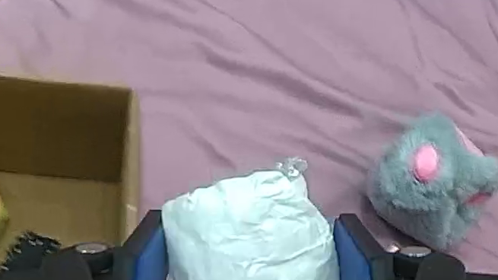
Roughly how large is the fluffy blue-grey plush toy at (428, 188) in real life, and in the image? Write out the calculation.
Real size ≈ 7.2 cm
Opposite edges: (396, 227), (469, 140)
Size in the image = sqrt((469 - 396)^2 + (227 - 140)^2) = 114 px
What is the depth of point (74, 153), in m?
0.302
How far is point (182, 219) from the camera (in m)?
0.135
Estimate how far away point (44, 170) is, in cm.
31.4
